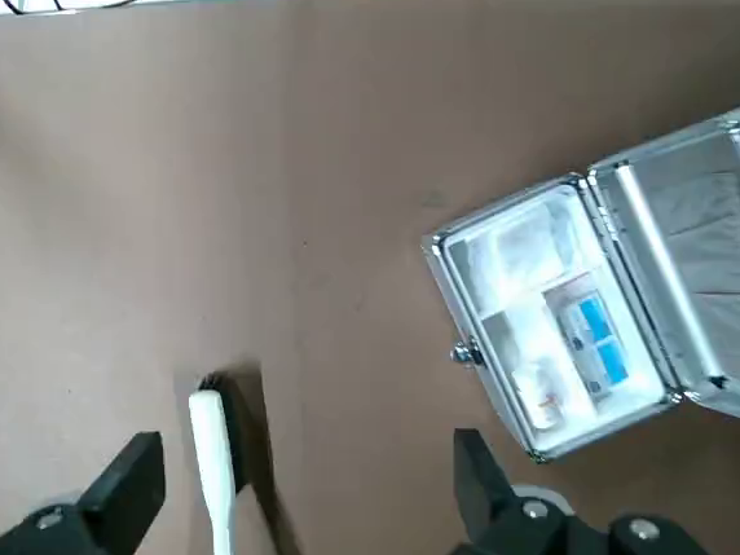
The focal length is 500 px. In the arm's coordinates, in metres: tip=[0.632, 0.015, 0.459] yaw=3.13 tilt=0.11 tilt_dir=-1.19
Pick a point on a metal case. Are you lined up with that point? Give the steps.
Metal case: at (559, 315)
Where the gripper would land: (350, 297)
Gap right in the image ≈ 0.215 m
Gap up in the image ≈ -0.009 m
Image right, in the arm's axes = (cos(yaw), sin(yaw)) = (cos(3.13), sin(3.13)) = (-1.000, 0.012)
Image up, in the arm's axes = (-sin(yaw), cos(yaw)) = (-0.012, -1.000)
Move = gap right · image right + gap up · image up = 0.215 · (-1.000, 0.012) + (-0.009) · (-0.012, -1.000) = (-0.215, 0.012) m
Goal = tip + move = (0.632, 0.015) + (-0.215, 0.012) = (0.417, 0.027) m
Distance to move = √((-0.215)² + 0.012²) = 0.215 m
Lined up (within 0.02 m)? 0.215 ≥ 0.02, so no
